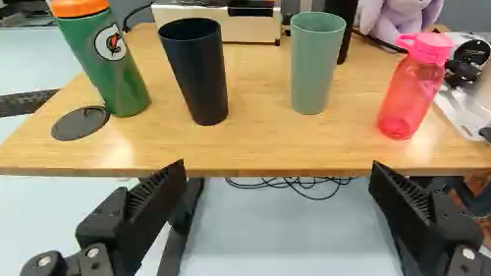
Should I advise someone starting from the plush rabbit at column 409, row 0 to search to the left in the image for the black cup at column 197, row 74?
Yes.

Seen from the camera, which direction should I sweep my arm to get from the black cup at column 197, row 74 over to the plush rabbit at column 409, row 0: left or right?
Right.

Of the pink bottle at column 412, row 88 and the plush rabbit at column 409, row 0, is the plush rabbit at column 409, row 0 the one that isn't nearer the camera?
Yes.

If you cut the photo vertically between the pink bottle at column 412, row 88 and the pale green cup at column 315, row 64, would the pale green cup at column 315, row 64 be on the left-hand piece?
Yes.

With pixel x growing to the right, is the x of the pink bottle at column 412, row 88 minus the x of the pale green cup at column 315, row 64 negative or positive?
Positive.

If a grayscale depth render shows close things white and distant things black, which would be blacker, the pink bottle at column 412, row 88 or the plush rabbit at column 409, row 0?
The plush rabbit.

